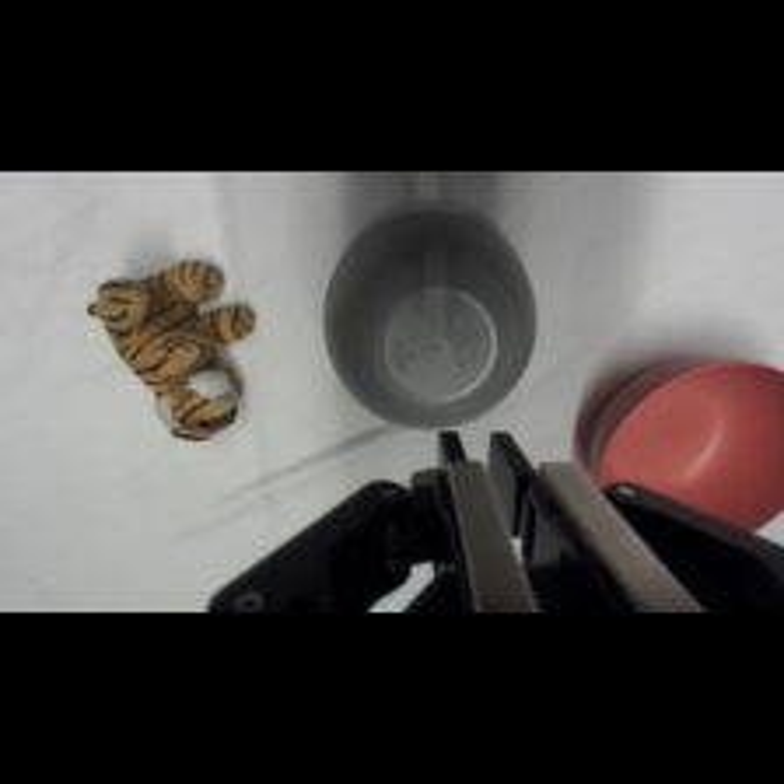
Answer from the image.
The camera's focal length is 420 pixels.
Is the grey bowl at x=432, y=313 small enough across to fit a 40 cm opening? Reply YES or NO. YES
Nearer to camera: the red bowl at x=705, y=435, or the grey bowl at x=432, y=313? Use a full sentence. Looking at the red bowl at x=705, y=435 and the grey bowl at x=432, y=313, what sits nearer the lens is the grey bowl.
